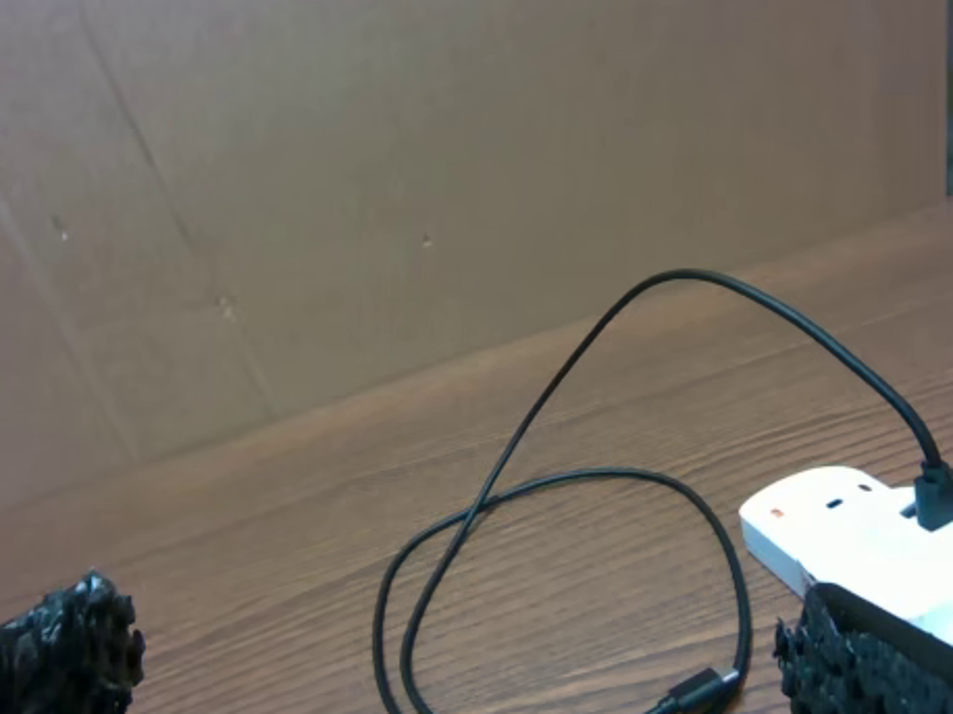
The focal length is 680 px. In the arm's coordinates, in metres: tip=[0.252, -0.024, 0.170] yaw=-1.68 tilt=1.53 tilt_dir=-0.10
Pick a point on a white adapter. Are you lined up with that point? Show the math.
White adapter: at (868, 546)
Spot straight below the gripper: below the image
Gap right in the image ≈ 0.109 m
Gap up in the image ≈ 0.122 m
Image right, in the arm's axes = (cos(yaw), sin(yaw)) = (cos(-1.68), sin(-1.68)) = (-0.109, -0.994)
Image up, in the arm's axes = (-sin(yaw), cos(yaw)) = (0.994, -0.109)
Move = gap right × image right + gap up × image up = 0.109 × (-0.109, -0.994) + 0.122 × (0.994, -0.109) = (0.109, -0.122) m
Goal = tip + move = (0.252, -0.024) + (0.109, -0.122) = (0.361, -0.146) m
Length of the move = √(0.109² + (-0.122)²) = 0.164 m
Lined up (within 0.02 m)? 0.164 ≥ 0.02, so no
